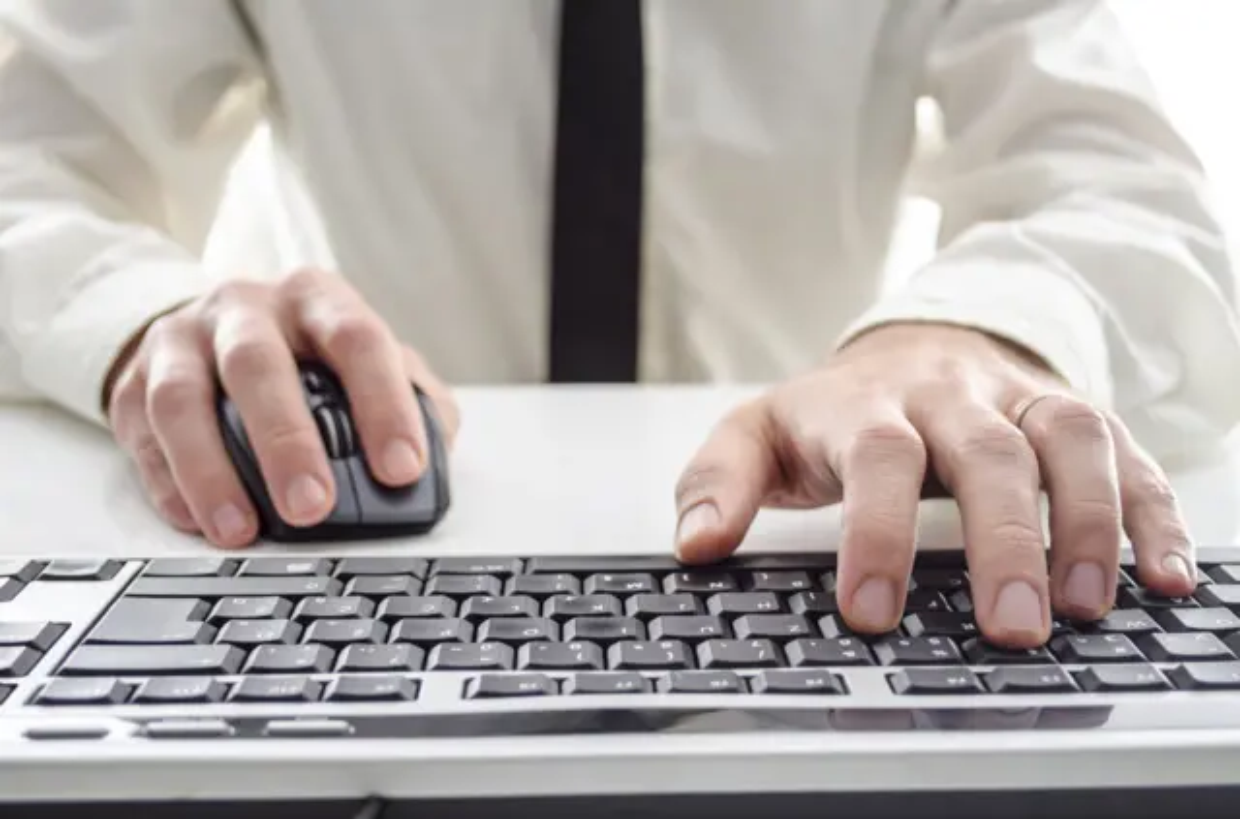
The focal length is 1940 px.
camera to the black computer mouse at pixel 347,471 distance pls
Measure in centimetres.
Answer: 52.7 cm
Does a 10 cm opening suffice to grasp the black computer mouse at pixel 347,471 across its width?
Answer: yep
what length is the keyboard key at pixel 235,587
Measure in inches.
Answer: 2.0 in
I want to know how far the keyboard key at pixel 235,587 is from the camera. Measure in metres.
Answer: 0.457 m
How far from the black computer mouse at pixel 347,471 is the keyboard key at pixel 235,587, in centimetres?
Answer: 7.6 cm
